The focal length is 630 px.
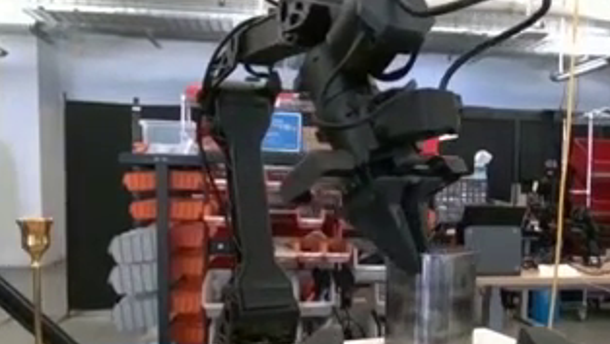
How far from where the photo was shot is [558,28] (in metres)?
4.879

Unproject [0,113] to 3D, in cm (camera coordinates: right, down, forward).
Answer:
(-230.8, -42.5, 511.0)

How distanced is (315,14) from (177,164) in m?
2.342

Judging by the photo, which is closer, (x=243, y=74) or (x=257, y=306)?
(x=257, y=306)

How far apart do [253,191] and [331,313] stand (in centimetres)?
163.7

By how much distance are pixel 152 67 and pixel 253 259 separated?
16.155ft

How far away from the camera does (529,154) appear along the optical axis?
15.356ft

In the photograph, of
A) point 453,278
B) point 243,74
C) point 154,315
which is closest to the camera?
point 453,278

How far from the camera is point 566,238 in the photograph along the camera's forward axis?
106.23 inches

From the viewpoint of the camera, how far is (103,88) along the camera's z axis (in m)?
5.389

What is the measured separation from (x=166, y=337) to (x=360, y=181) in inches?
99.07

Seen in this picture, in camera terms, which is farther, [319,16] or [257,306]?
[257,306]

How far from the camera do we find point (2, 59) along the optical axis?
5120 millimetres

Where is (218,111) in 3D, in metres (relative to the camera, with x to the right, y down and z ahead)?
(-0.100, -0.069, 0.772)

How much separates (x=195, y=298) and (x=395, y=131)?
246.4cm

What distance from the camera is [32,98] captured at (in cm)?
514.2

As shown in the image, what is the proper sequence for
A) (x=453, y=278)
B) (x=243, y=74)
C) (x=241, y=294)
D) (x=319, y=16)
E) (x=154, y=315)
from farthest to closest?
(x=154, y=315) > (x=243, y=74) > (x=241, y=294) > (x=319, y=16) > (x=453, y=278)

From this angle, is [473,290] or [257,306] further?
[257,306]

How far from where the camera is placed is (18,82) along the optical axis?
5.138 metres

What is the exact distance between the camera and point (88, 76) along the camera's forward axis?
17.688 feet

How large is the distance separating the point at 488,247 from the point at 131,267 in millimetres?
1583

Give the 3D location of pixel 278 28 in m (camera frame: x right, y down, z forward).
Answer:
(-0.023, -0.138, 0.636)

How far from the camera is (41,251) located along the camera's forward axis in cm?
58.8
